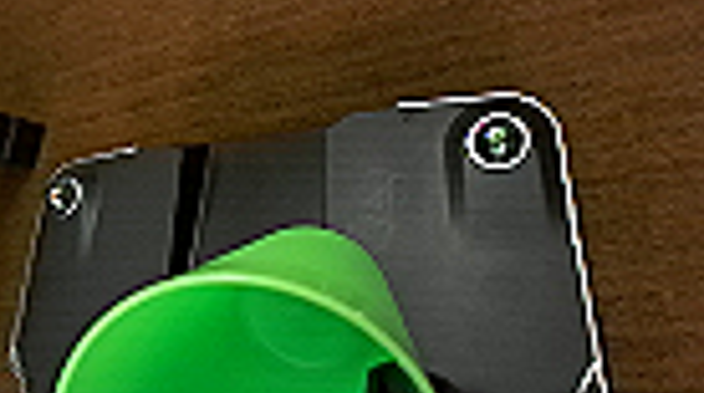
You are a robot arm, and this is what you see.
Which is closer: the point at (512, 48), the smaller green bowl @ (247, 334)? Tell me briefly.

The smaller green bowl @ (247, 334) is in front.

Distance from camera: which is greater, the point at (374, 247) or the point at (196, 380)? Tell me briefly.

Farther: the point at (374, 247)

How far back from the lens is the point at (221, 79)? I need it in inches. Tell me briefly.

Estimated at 33.0 inches.

